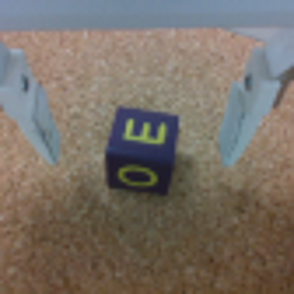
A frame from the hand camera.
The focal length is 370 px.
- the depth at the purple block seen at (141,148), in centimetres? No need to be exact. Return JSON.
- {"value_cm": 19}
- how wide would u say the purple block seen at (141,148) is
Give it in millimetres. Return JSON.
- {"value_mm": 32}
